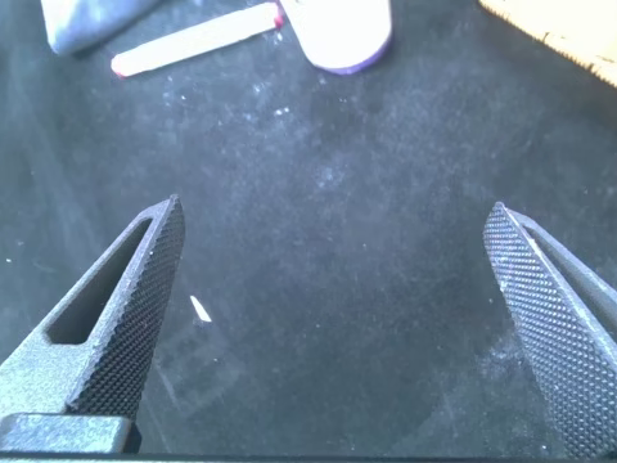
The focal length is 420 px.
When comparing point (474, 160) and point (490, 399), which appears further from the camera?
point (474, 160)

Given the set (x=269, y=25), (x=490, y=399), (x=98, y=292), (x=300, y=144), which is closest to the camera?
(x=98, y=292)

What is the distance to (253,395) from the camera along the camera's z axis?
0.807ft

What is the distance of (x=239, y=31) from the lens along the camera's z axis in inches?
12.92

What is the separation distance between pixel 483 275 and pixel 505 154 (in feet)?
0.235

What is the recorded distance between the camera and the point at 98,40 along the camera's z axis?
1.279 feet

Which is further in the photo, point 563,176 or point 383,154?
point 383,154

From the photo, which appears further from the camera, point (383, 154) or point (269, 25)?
point (269, 25)

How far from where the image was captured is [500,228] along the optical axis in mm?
124

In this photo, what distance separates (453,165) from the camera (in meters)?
0.248

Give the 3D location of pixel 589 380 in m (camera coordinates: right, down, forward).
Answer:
(0.056, 0.030, 0.083)

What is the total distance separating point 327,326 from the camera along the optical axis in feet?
0.800

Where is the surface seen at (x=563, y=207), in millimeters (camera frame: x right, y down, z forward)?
(135, -13, 222)

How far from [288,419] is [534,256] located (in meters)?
0.178

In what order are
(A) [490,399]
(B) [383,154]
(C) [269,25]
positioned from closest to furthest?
(A) [490,399]
(B) [383,154]
(C) [269,25]

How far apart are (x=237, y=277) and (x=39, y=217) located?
20.1 cm

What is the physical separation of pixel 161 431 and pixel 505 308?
217 mm

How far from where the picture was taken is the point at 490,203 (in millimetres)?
234

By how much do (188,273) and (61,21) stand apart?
27.4cm

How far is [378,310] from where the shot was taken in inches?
9.34

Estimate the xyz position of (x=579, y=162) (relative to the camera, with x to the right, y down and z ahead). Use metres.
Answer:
(0.146, -0.037, 0.226)

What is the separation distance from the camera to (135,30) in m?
0.381

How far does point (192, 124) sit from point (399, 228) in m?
0.183
